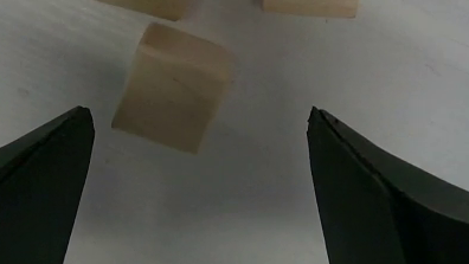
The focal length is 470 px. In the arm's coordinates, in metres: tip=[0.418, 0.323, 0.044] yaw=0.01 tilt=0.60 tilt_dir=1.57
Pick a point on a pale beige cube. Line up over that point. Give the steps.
Pale beige cube: at (178, 84)
Going straight down, the gripper lands at: (199, 120)
Gap right in the image: about -0.007 m
Gap up in the image: about 0.014 m
Image right, in the arm's axes = (cos(yaw), sin(yaw)) = (cos(0.01), sin(0.01)) = (1.000, 0.010)
Image up, in the arm's axes = (-sin(yaw), cos(yaw)) = (-0.010, 1.000)
Move = gap right * image right + gap up * image up = -0.007 * (1.000, 0.010) + 0.014 * (-0.010, 1.000) = (-0.007, 0.014) m
Target = tip + move = (0.418, 0.323) + (-0.007, 0.014) = (0.411, 0.337) m
Distance to move = sqrt((-0.007)^2 + 0.014^2) = 0.016 m
Already lined up (within 0.02 m)? 0.016 < 0.02, so yes
